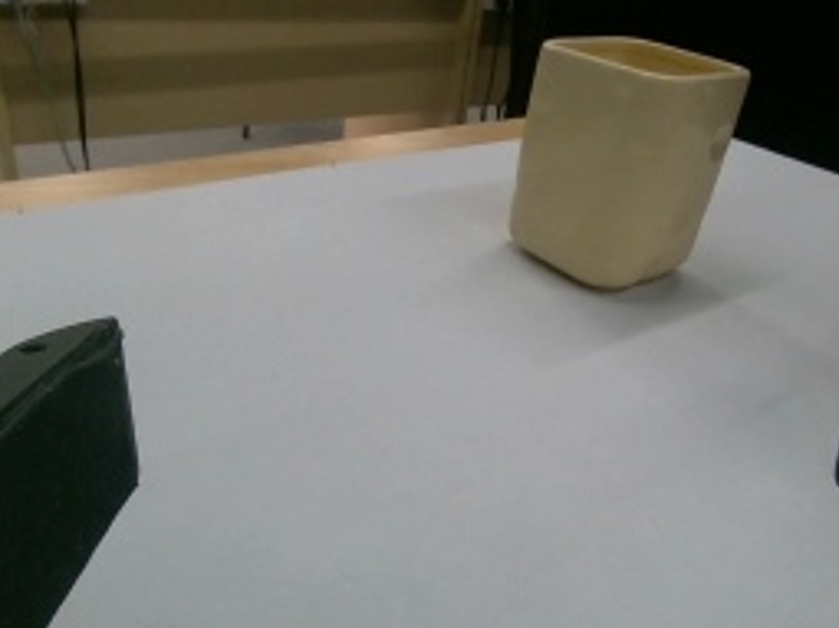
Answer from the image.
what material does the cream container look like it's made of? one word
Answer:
Ceramic
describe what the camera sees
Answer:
A cream-colored, rounded-square cup stands on a pale grey-white tabletop with a wood edge behind it, and a dark gripper finger shows at the lower left.
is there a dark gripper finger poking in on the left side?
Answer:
Yes, a dark finger comes in at the lower left.
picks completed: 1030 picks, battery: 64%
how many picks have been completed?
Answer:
1030 picks have been completed.
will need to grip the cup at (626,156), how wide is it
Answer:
Close to 0.099 m.
